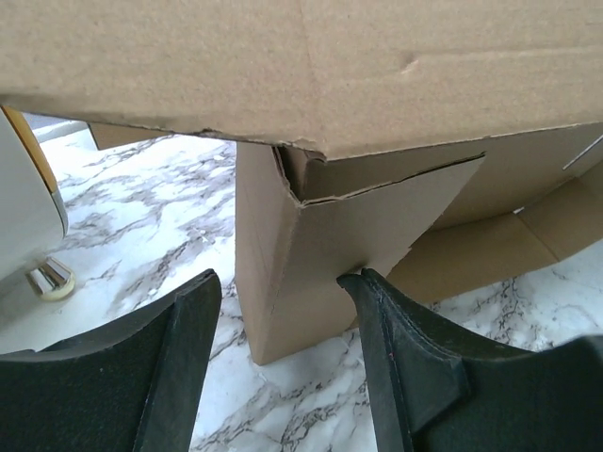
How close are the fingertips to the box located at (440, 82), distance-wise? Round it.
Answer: approx 4in
